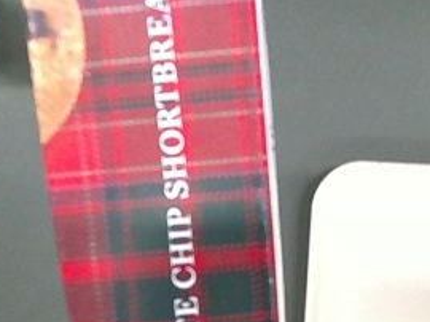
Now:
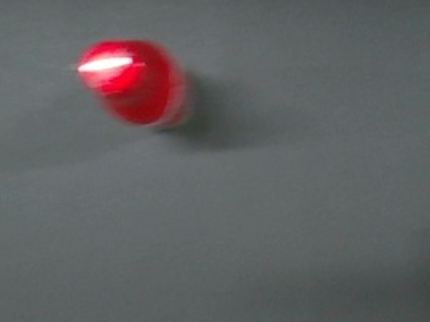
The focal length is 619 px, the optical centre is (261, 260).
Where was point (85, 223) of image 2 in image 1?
out of view
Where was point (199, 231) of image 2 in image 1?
out of view
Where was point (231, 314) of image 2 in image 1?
[33, 274]
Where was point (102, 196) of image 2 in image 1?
out of view
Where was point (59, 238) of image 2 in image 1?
out of view
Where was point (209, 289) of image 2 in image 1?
[8, 243]
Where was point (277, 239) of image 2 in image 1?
hidden
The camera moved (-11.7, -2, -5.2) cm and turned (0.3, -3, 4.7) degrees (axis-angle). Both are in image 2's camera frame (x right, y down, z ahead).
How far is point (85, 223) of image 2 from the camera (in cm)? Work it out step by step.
In image 1: out of view, so can't triangulate
Estimated depth ≈ 49.4 cm
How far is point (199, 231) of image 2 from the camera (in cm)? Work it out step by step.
In image 1: out of view, so can't triangulate
Estimated depth ≈ 49.8 cm
